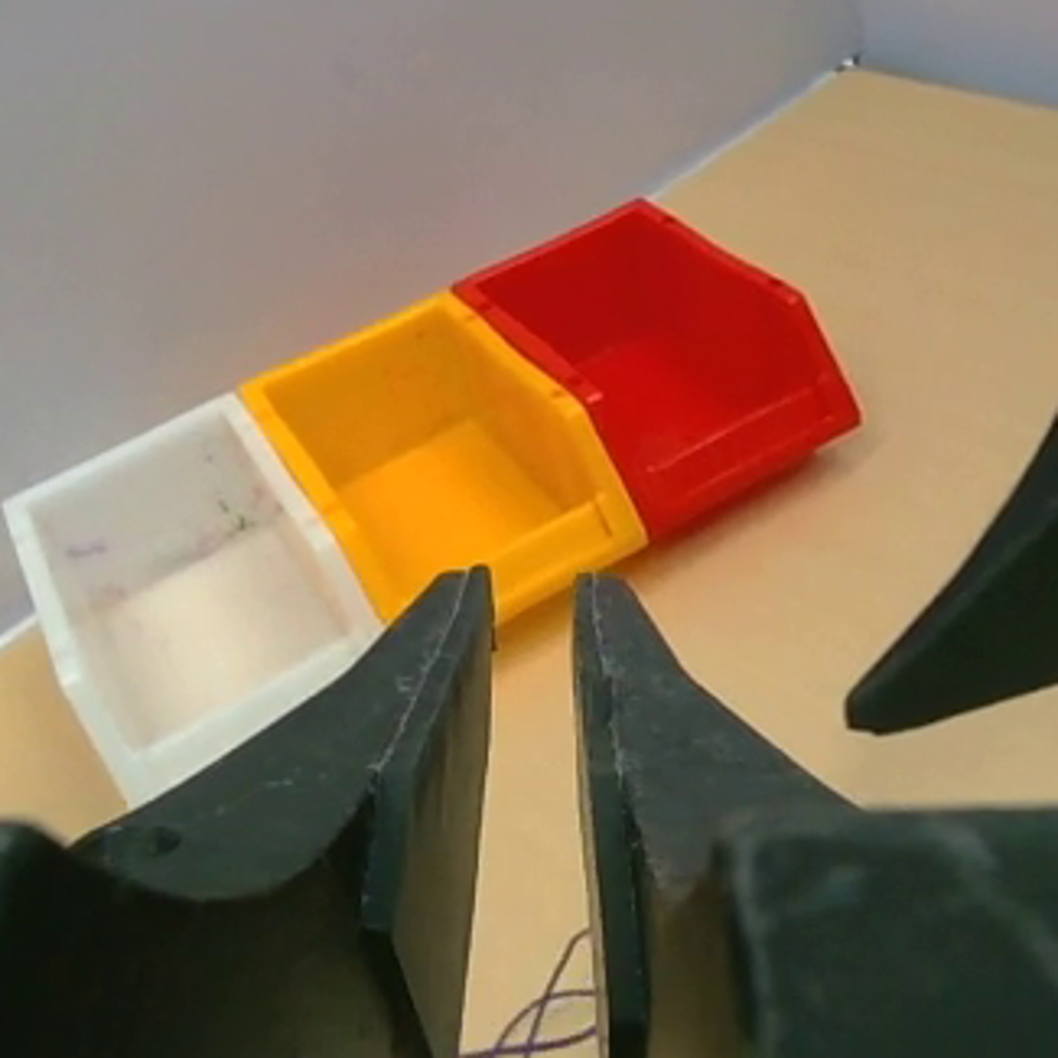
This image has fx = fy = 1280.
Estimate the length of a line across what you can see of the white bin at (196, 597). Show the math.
Real size ~ 11.8 cm
Opposite edges: (55, 662), (315, 514)
Size in pixels = sqrt((315 - 55)**2 + (662 - 514)**2) = 299 px
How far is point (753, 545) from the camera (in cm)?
58.9
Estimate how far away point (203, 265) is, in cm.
64.7
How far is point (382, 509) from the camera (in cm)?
65.3
